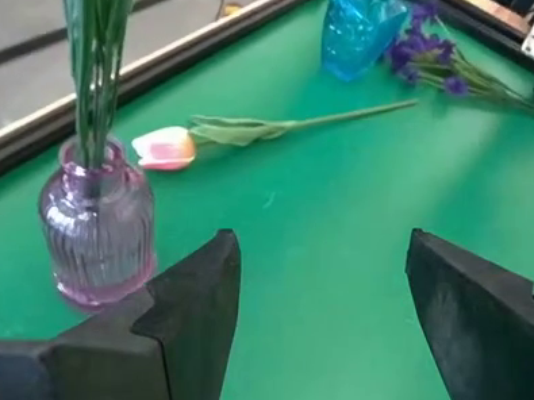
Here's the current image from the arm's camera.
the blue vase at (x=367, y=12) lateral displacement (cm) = right by 6.9
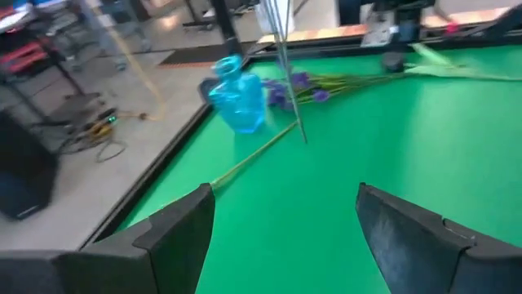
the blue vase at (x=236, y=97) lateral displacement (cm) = left by 5.3
